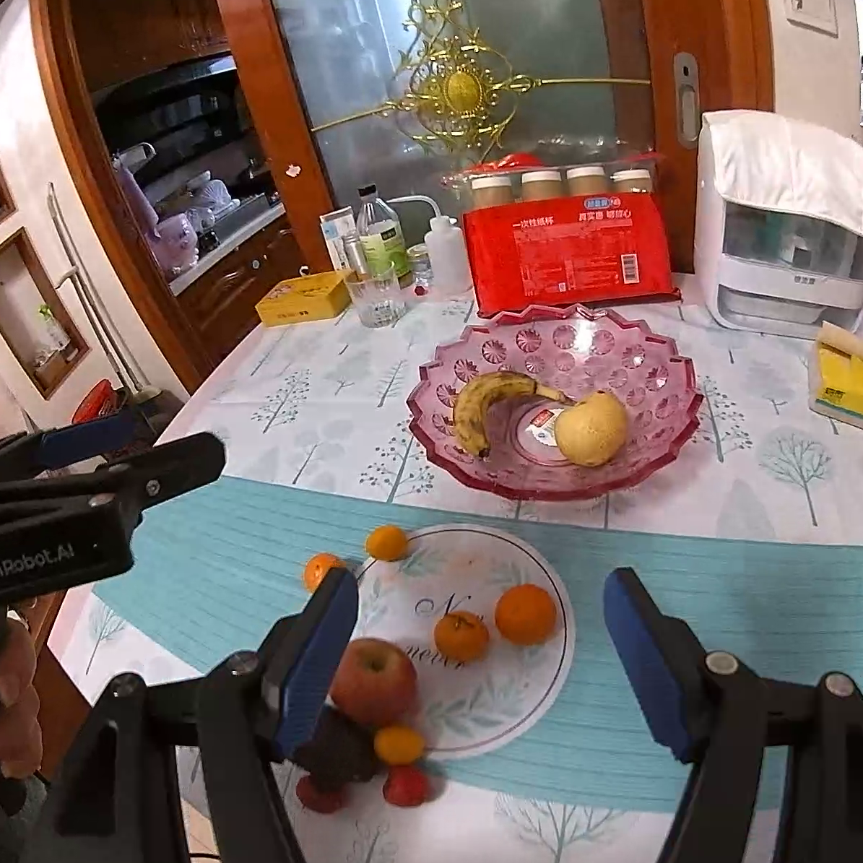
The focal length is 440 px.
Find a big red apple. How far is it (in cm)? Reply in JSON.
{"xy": [376, 682], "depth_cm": 26.5}
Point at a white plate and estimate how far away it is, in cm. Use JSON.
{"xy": [472, 708], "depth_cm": 29.1}
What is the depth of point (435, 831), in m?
0.228
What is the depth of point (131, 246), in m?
0.912
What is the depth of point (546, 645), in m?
0.314
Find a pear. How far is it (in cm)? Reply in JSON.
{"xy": [593, 427], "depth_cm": 37.1}
